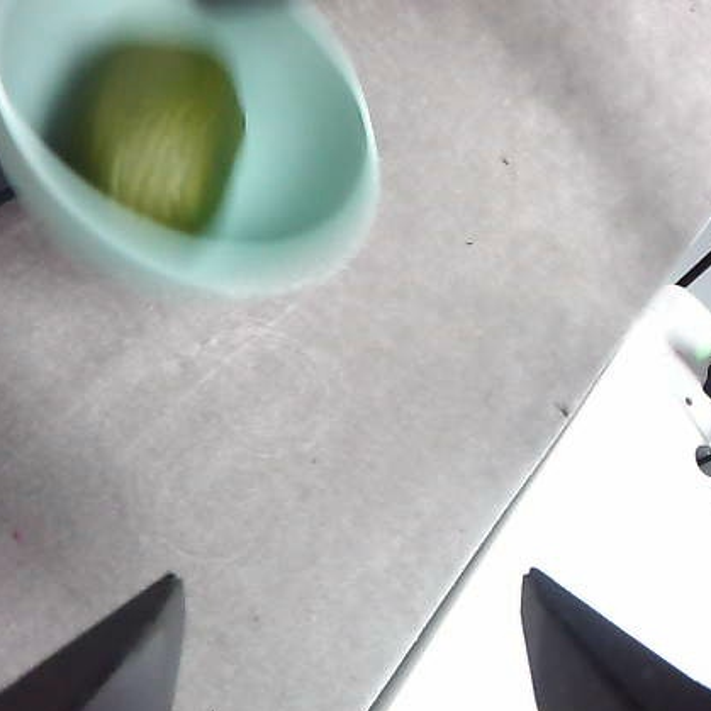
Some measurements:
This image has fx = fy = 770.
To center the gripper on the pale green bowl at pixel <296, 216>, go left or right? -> left
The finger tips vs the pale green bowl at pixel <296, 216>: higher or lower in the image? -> lower
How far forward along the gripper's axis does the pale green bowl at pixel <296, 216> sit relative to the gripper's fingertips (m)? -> 0.203
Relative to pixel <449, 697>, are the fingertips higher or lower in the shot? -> higher
